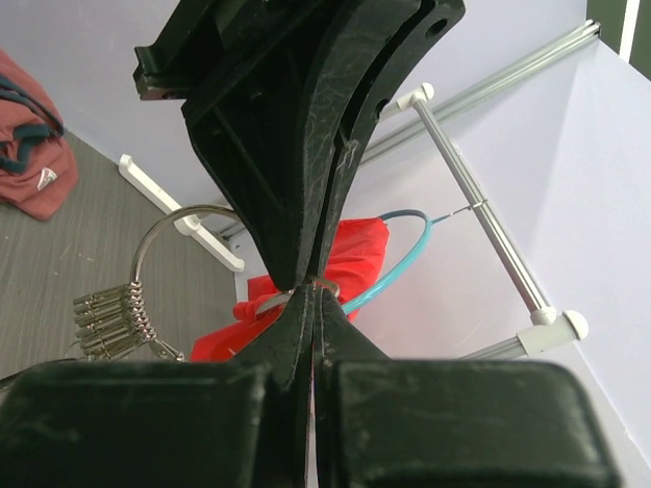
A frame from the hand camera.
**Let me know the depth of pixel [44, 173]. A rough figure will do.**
560 millimetres

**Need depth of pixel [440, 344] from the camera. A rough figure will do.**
712 millimetres

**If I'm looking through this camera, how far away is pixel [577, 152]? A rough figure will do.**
745 millimetres

